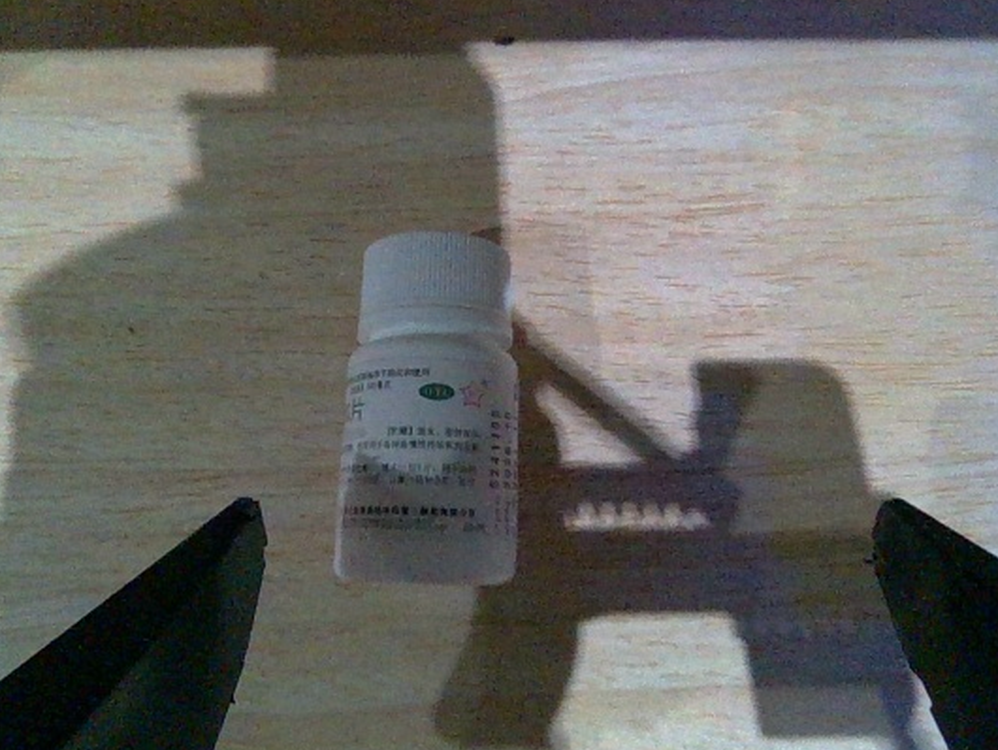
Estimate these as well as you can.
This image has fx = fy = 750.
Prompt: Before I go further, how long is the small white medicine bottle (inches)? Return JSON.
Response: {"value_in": 2.2}

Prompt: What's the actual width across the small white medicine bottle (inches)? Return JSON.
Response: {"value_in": 1.1}

